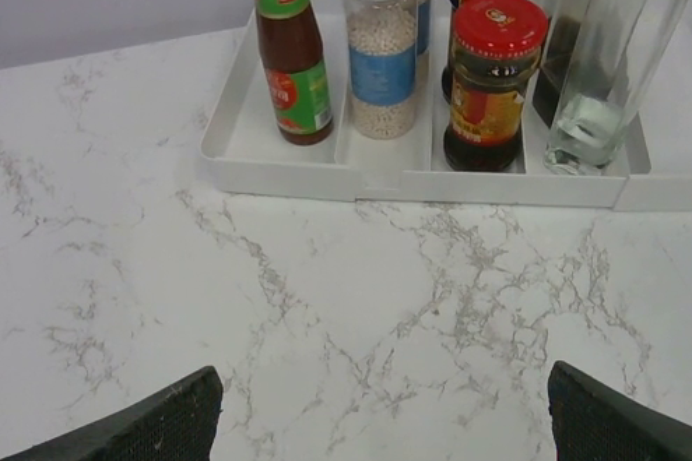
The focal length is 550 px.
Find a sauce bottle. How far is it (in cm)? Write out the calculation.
Position in the image: (291, 48)
Endpoints: (262, 59), (322, 51)
Span in pixels = √((322 - 262)² + (59 - 51)²) = 61 px
Actual span ≈ 4.9 cm
Distance from the camera = focal length × actual span / span in pixels = 550 × 4.9 / 61 = 44.2 cm
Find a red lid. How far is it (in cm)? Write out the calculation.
Position in the image: (496, 24)
Endpoints: (455, 25), (547, 25)
Span in pixels = 547 - 455 = 92 px
Actual span ≈ 6.4 cm
Distance from the camera = focal length × actual span / span in pixels = 550 × 6.4 / 92 = 38.3 cm
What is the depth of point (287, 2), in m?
0.40
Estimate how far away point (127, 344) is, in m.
0.42
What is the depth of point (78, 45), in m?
0.60
